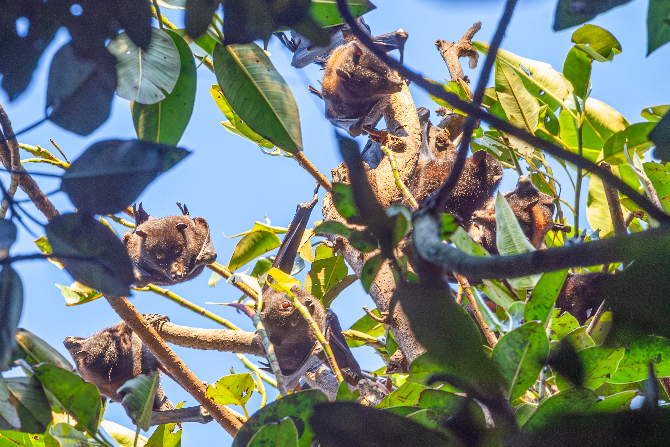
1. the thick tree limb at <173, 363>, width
About 2.7cm.
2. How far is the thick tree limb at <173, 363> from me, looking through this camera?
About 84.3cm.
